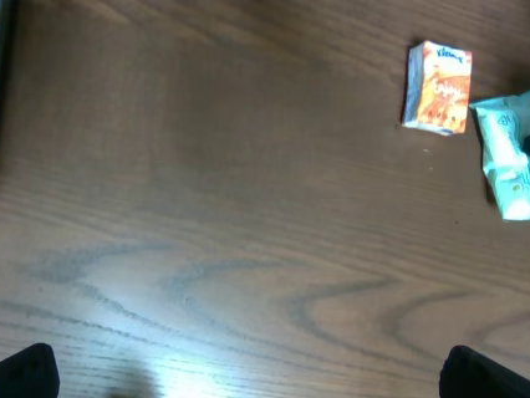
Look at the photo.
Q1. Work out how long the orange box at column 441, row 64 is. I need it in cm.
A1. Best guess, 7.5 cm.

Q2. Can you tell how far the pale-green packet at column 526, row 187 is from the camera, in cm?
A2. Looks like 37.4 cm.

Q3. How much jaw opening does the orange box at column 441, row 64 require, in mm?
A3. About 52 mm.

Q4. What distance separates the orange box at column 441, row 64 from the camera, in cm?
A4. Around 35.1 cm.

